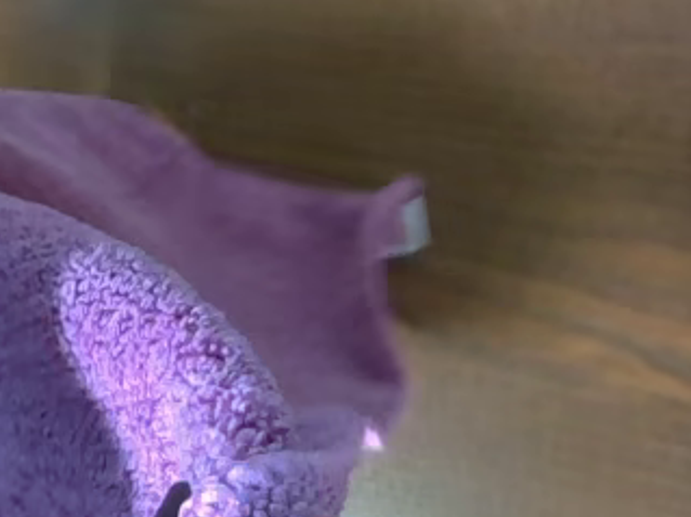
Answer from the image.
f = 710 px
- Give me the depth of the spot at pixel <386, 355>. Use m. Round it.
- Roughly 0.29m.
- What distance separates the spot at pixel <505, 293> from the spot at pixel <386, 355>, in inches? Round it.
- Roughly 2in.
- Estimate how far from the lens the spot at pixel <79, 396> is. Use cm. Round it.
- Roughly 15cm.
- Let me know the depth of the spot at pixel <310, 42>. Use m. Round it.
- Roughly 0.33m.
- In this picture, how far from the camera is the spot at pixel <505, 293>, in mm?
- Roughly 282mm.
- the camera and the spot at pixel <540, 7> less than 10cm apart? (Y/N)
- N.
